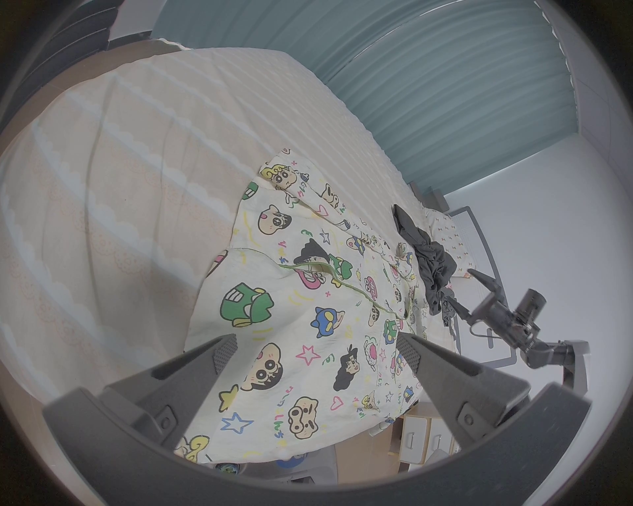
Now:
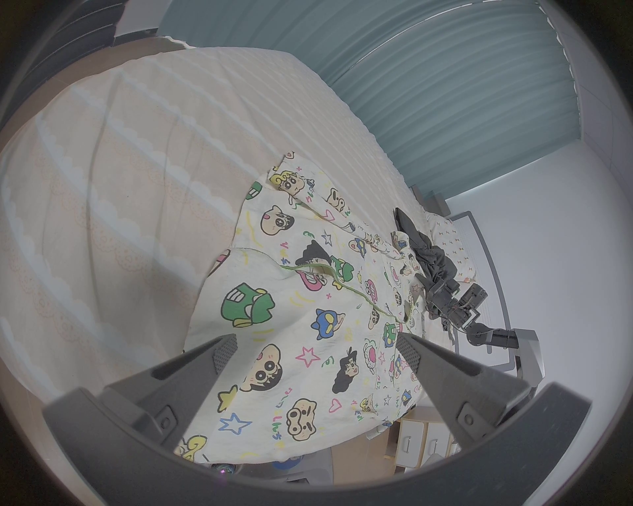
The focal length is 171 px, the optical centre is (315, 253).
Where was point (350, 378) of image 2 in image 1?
[351, 375]
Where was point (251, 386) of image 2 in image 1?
[252, 386]
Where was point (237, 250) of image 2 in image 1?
[235, 250]
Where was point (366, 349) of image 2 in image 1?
[367, 346]
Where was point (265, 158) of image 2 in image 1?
[261, 158]
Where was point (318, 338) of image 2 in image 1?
[318, 336]
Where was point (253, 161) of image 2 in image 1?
[249, 161]
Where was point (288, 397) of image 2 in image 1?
[290, 395]
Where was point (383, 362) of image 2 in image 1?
[384, 359]
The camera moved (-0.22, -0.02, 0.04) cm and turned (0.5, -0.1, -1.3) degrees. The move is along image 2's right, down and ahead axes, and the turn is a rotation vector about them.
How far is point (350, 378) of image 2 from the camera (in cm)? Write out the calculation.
Same point in image 1: (351, 375)
Lens distortion: too large to triangulate
Depth ≈ 20.5 cm
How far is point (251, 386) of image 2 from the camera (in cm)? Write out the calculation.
Same point in image 1: (252, 386)
Lens distortion: too large to triangulate
Depth ≈ 12.3 cm
